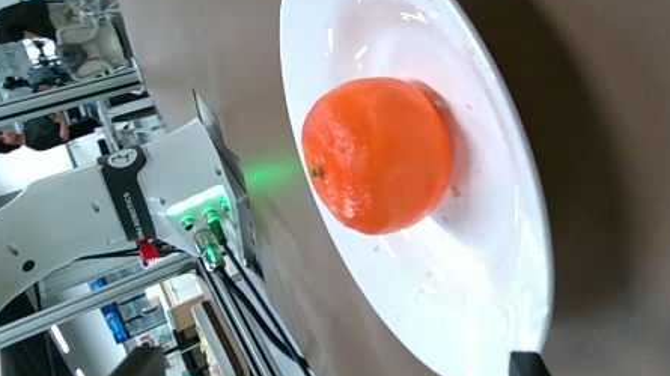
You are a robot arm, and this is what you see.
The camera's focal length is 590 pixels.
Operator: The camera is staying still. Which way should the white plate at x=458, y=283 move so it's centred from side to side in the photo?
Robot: left
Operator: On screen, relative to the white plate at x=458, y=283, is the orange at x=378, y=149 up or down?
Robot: up
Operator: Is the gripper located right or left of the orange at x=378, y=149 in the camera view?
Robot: left
